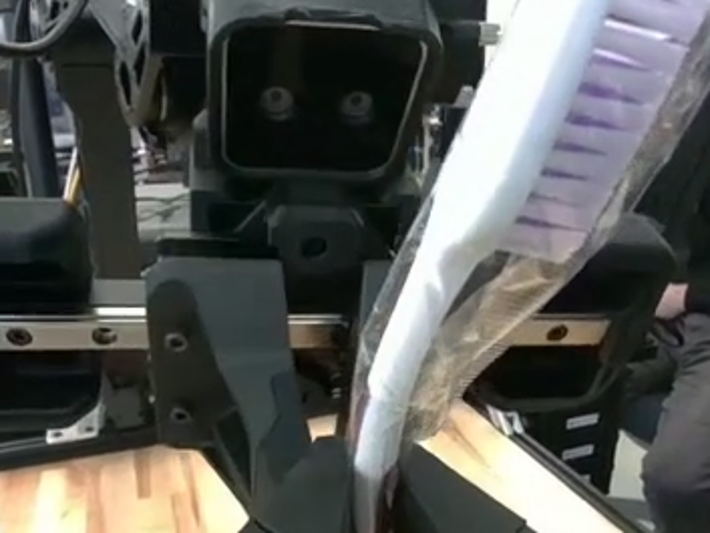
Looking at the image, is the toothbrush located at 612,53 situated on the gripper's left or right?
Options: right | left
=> right
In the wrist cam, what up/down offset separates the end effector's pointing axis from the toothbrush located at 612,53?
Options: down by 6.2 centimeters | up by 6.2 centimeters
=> up by 6.2 centimeters
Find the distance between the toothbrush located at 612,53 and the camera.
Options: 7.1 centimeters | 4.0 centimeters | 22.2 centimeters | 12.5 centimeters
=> 7.1 centimeters
